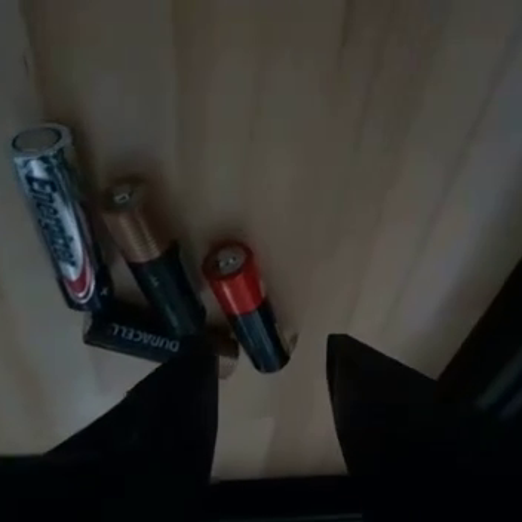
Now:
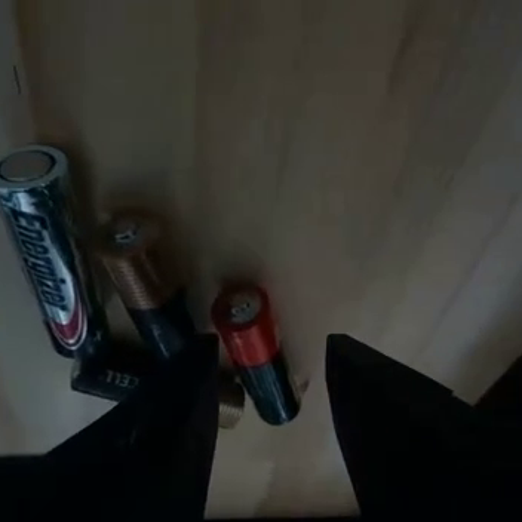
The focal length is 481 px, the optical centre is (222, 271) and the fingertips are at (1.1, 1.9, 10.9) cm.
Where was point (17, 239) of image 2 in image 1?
[31, 202]
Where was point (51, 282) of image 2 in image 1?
[61, 240]
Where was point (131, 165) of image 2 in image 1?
[124, 137]
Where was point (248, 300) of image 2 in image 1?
[233, 254]
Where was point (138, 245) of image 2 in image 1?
[133, 205]
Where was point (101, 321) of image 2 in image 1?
[106, 276]
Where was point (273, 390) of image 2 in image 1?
[262, 338]
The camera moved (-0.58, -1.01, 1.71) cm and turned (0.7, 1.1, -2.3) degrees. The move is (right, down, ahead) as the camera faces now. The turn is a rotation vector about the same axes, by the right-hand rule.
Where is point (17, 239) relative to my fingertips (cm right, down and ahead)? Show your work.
Same point in image 1: (31, 202)
Lens distortion: small
With the camera's turn undone = (31, 202) rotated by (-0.7, -1.1, 2.3) degrees = (23, 200)
Shift in y = 200 - 239 = -39 px
Pixels from centre = 200 - 271 = -71 px
Depth = (focal length * move down - pixels from centre * move ahead) / shift = (481 * (-1.01) - (-71) * 1.71) / (-39) = (-485.81 - (-121.41)) / (-39) = -364.4 / (-39) = 9.3 cm
Right of the camera = (x - centre x) * depth / focal length = (17 - 222) * 9.3 / 481 = -4.0 cm
Down from the camera = (y - centre y) * depth / focal length = (239 - 271) * 9.3 / 481 = -0.6 cm
Offset = (right, down, depth) - fingertips = (-4.0, -0.6, 9.3) - (1.1, 1.9, 10.9) = (-5.1, -2.5, -1.6) cm
Between the fingers? no
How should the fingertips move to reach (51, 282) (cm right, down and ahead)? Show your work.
Same point in image 1: (61, 240)
Lens distortion: small
With the camera's turn undone = (61, 240) rotated by (-0.7, -1.1, 2.3) degrees = (52, 239)
Shift in y = 239 - 282 = -43 px
Pixels from centre = 239 - 271 = -32 px
Depth = (focal length * move down - pixels from centre * move ahead) / shift = (481 * (-1.01) - (-32) * 1.71) / (-43) = (-485.81 - (-54.72)) / (-43) = -431.09 / (-43) = 10.0 cm
Right of the camera = (x - centre x) * depth / focal length = (51 - 222) * 10.0 / 481 = -3.6 cm
Down from the camera = (y - centre y) * depth / focal length = (282 - 271) * 10.0 / 481 = 0.2 cm
Offset = (right, down, depth) - fingertips = (-3.6, 0.2, 10.0) - (1.1, 1.9, 10.9) = (-4.7, -1.7, -0.9) cm
Between the fingers? no
